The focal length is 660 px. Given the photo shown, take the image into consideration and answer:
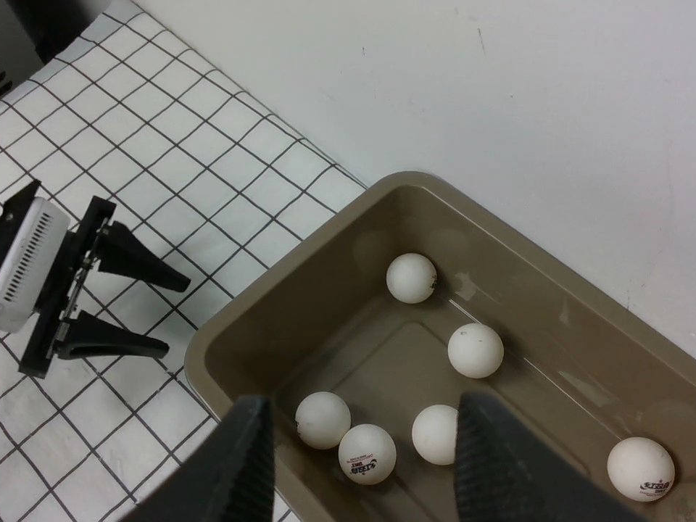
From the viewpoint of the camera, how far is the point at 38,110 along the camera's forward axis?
707 mm

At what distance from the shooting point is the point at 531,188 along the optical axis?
407 mm

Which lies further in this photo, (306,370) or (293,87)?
(293,87)

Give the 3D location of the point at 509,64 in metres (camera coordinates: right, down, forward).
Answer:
(0.084, -0.102, 0.347)

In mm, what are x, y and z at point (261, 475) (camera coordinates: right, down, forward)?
(-14, 34, 104)

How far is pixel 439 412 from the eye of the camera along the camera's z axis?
45.2 cm

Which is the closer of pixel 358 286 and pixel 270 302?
pixel 270 302

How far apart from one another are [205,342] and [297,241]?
0.172 metres

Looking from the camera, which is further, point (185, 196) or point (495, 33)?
point (185, 196)

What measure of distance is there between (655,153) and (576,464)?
9.50 inches

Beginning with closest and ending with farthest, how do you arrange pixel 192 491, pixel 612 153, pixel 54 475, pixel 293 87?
pixel 192 491
pixel 612 153
pixel 54 475
pixel 293 87

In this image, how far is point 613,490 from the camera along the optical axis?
1.460 ft

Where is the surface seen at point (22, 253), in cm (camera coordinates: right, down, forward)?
(-20.0, -0.5, 40.3)

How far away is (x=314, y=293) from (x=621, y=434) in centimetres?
23.9

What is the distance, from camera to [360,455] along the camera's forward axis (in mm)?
439

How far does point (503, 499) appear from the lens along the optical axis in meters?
0.088

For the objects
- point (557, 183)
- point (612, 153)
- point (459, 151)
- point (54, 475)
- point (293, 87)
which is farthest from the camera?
point (293, 87)

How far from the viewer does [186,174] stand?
0.639 m

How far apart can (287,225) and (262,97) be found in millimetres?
159

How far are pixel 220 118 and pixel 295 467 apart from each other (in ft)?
1.313

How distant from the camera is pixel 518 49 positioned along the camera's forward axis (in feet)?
1.094

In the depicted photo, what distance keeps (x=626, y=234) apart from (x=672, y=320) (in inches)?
2.55

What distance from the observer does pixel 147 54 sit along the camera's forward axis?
29.13 inches
